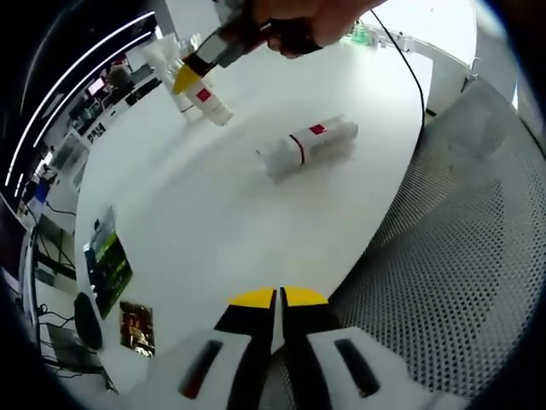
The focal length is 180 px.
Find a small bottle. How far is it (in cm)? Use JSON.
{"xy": [299, 149], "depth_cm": 17.2}
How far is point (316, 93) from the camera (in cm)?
28.2
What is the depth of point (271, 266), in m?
0.144
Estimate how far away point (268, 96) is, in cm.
29.5
